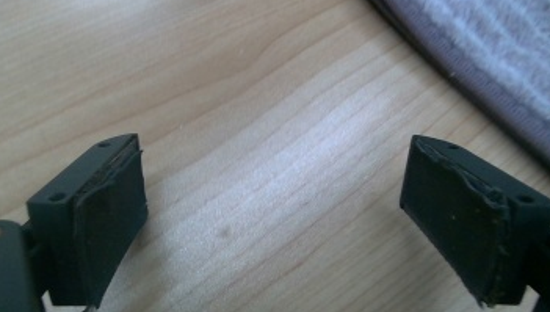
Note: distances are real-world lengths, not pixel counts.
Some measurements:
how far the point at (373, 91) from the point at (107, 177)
4 in
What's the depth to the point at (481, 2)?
6 in
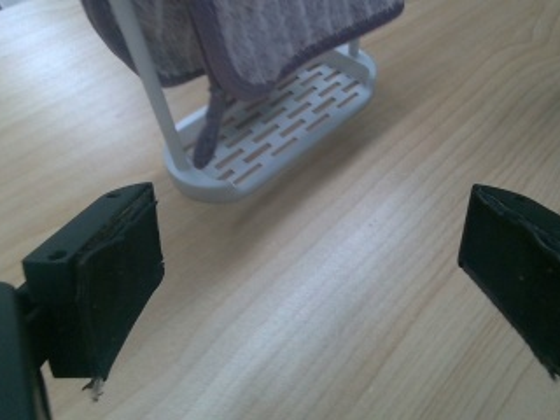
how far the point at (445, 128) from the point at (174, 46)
7 in
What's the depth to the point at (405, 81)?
11 in
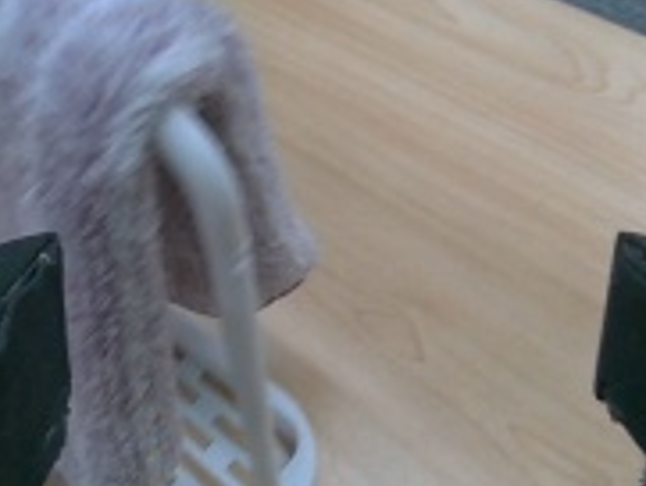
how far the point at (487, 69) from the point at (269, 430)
10 in
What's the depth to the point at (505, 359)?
11 in
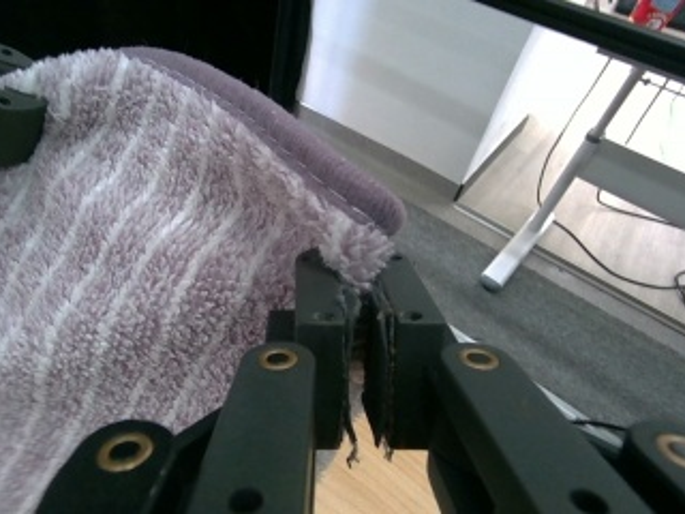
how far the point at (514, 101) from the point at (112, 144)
66 in
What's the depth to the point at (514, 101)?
63 in
